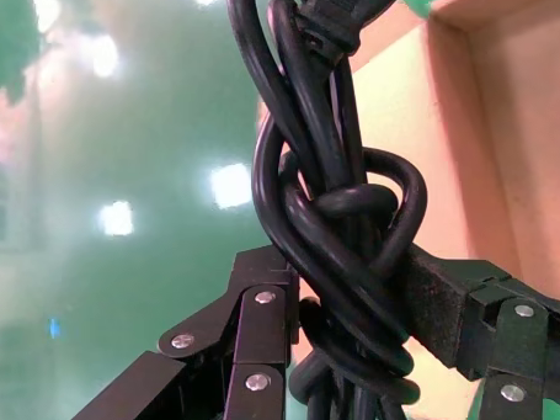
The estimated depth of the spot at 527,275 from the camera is 33.9 centimeters.
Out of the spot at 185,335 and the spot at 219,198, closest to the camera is the spot at 185,335.
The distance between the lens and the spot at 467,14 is 34.8 centimeters.
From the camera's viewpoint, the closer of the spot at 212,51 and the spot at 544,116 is the spot at 544,116.
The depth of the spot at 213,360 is 11.3 centimeters.
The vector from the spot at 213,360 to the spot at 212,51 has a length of 47.1 centimeters.
